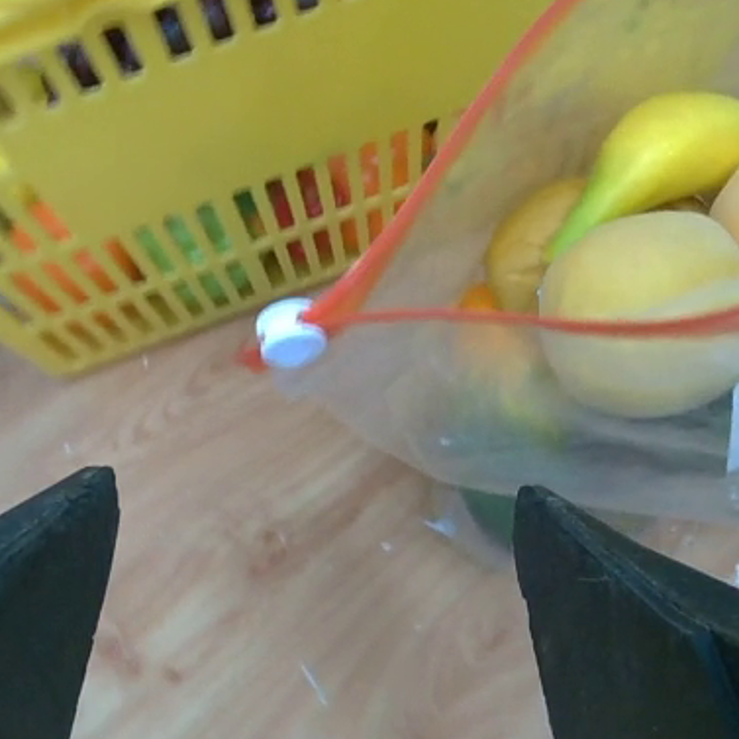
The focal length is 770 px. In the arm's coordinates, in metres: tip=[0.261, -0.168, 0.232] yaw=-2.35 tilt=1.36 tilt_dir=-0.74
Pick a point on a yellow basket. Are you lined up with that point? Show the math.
Yellow basket: at (104, 218)
Going straight down, the gripper lands at: (412, 669)
Error right in the picture: about -0.112 m
Error up in the picture: about 0.161 m
Picture right, in the arm's axes = (cos(yaw), sin(yaw)) = (cos(-2.35), sin(-2.35)) = (-0.703, -0.711)
Picture up, in the arm's axes = (-sin(yaw), cos(yaw)) = (0.711, -0.703)
Move = error right * picture right + error up * picture up = -0.112 * (-0.703, -0.711) + 0.161 * (0.711, -0.703) = (0.193, -0.034) m
Goal = tip + move = (0.261, -0.168) + (0.193, -0.034) = (0.454, -0.202) m
Length of the move = sqrt(0.193^2 + (-0.034)^2) = 0.196 m
Lined up (within 0.02 m)? 0.196 >= 0.02, so no
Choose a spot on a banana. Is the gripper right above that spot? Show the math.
Banana: at (681, 144)
Going straight down, the gripper lands at: (412, 669)
Error right in the picture: about 0.103 m
Error up in the picture: about 0.132 m
Picture right, in the arm's axes = (cos(yaw), sin(yaw)) = (cos(-2.35), sin(-2.35)) = (-0.703, -0.711)
Picture up, in the arm's axes = (-sin(yaw), cos(yaw)) = (0.711, -0.703)
Move = error right * picture right + error up * picture up = 0.103 * (-0.703, -0.711) + 0.132 * (0.711, -0.703) = (0.021, -0.166) m
Goal = tip + move = (0.261, -0.168) + (0.021, -0.166) = (0.282, -0.334) m
Length of the move = sqrt(0.021^2 + (-0.166)^2) = 0.167 m
Lined up (within 0.02 m)? 0.167 >= 0.02, so no
